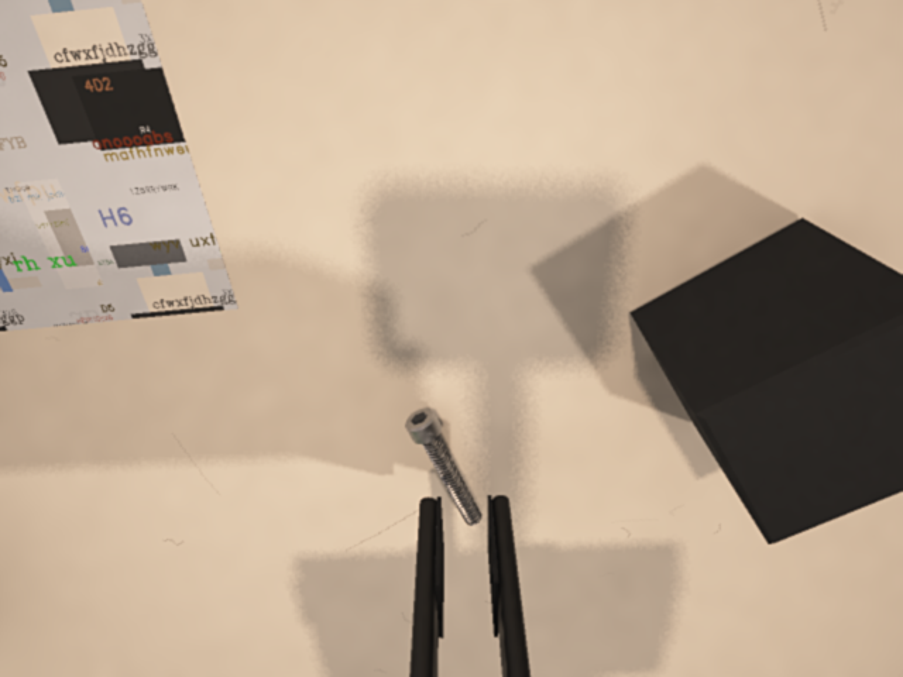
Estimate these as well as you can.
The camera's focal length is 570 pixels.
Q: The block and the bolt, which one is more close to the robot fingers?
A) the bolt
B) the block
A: A)
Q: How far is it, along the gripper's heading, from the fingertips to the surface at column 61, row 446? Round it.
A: 2 centimetres.
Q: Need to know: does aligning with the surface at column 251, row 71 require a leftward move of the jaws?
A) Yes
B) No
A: A)
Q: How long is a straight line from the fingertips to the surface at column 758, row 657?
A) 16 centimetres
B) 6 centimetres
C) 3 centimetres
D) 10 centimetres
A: A)
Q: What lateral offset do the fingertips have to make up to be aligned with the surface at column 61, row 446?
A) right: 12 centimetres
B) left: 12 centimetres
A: B)
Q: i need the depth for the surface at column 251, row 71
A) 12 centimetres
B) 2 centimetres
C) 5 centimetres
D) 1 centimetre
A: A)
